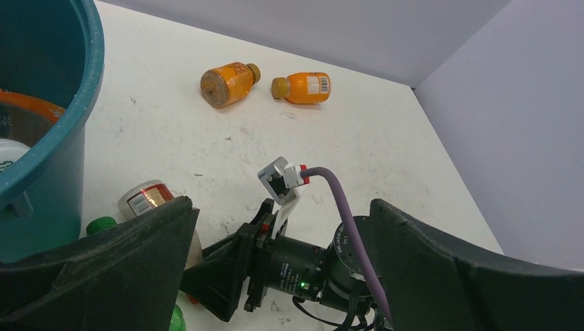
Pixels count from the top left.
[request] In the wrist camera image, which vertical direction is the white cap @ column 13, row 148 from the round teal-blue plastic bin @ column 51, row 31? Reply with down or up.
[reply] Down
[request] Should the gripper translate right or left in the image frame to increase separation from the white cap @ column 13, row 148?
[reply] Right
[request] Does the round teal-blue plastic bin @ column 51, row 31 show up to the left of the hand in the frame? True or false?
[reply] True
